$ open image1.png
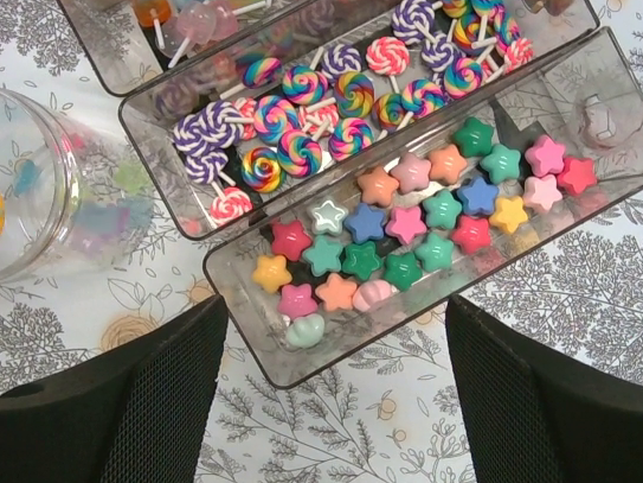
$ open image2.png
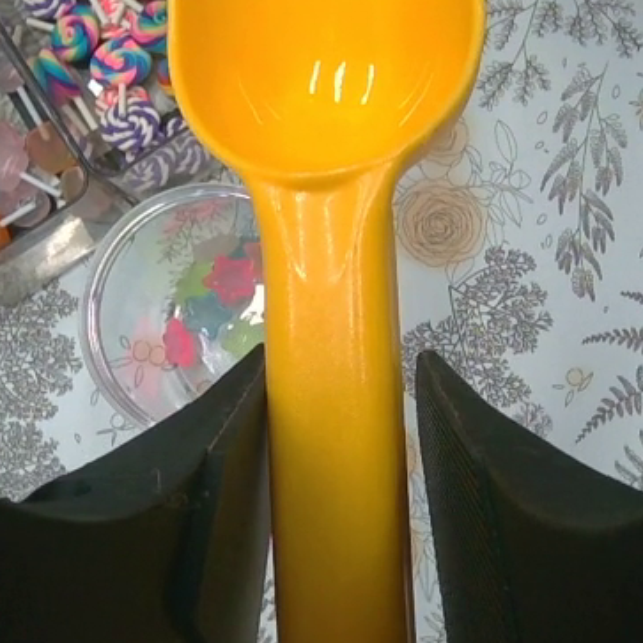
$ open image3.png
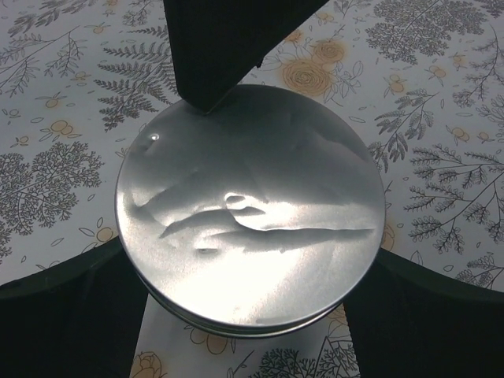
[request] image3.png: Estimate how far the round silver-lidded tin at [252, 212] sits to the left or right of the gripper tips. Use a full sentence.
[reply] The lateral shift required before the jaws line up with the round silver-lidded tin at [252, 212] is 3mm to the right.
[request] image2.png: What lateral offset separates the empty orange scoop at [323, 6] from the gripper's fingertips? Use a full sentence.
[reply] Measured sideways from the fingers, the position of the empty orange scoop at [323, 6] is 5mm to the left.
